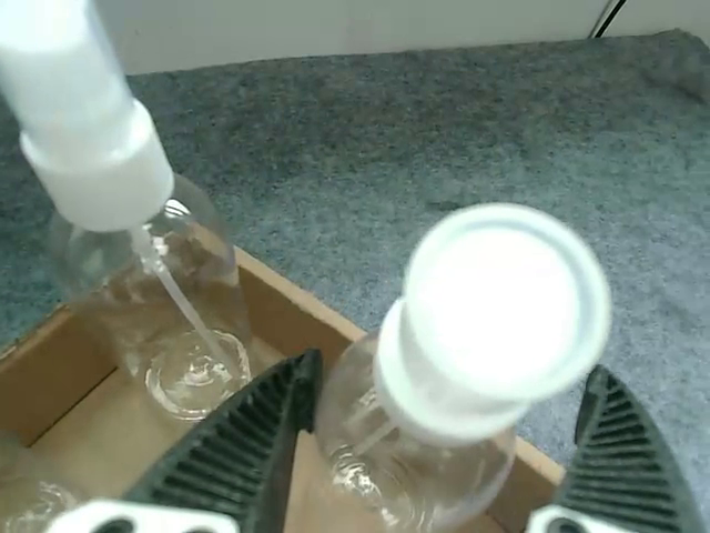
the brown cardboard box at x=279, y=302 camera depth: 17 cm
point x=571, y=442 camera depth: 19 cm
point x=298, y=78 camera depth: 30 cm
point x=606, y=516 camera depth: 7 cm
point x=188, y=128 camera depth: 27 cm
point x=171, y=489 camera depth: 8 cm
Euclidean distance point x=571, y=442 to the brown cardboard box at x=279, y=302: 12 cm
